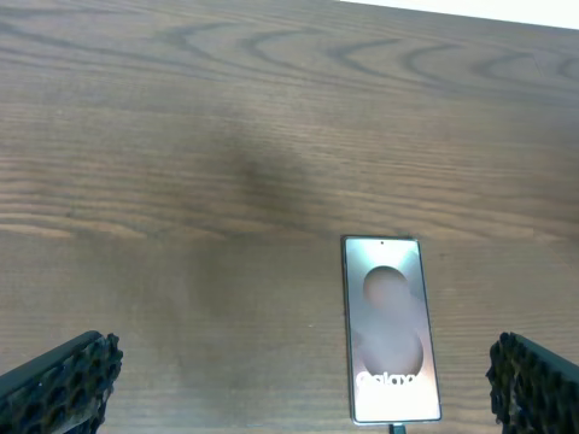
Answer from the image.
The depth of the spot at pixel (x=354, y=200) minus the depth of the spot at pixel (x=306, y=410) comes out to 8.8 cm.
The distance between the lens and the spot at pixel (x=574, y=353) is 36.9 cm.
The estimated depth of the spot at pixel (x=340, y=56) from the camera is 49.0 cm.
